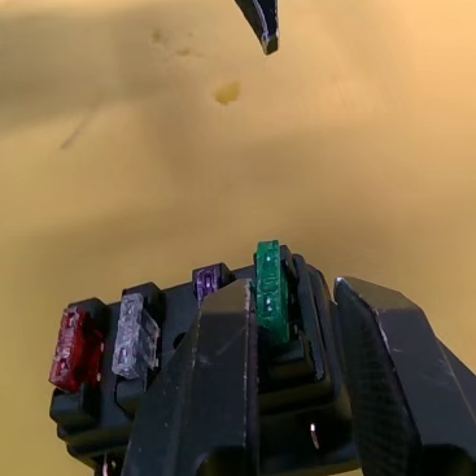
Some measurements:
- In this image, is the red fuse @ (79, 344) narrower than 0.89 inches?
1) Yes 2) No
- 1) Yes
- Length of the straight line joining the green fuse @ (273, 295) and the red fuse @ (79, 344)?
- 2 inches.
- Let me know the depth of the green fuse @ (273, 295).
1) 4 inches 2) 7 inches
- 1) 4 inches
